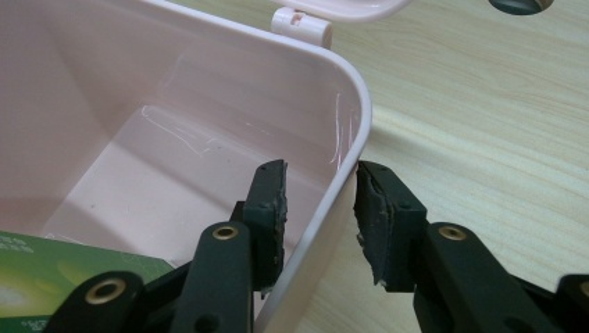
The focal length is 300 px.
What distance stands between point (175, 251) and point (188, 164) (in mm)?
67

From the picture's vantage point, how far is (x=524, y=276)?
0.17 m

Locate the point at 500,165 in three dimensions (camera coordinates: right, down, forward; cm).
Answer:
(13.8, 0.0, 20.0)

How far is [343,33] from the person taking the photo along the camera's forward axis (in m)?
0.27

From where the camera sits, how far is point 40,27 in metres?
0.19

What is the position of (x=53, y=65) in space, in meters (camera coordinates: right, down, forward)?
(-0.164, -0.068, 0.205)

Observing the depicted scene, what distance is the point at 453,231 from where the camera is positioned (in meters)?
0.07

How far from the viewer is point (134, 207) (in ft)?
0.76

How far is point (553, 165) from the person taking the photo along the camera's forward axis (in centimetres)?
19.5

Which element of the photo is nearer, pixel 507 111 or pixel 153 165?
pixel 507 111

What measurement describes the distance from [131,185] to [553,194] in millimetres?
296

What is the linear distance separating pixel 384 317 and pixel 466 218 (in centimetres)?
8.0

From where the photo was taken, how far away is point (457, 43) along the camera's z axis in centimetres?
24.2

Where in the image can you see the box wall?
(347,158)

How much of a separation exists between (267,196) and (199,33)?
0.12m

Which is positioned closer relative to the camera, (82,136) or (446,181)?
(446,181)

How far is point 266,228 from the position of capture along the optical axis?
0.08 m

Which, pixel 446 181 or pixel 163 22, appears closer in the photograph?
pixel 163 22
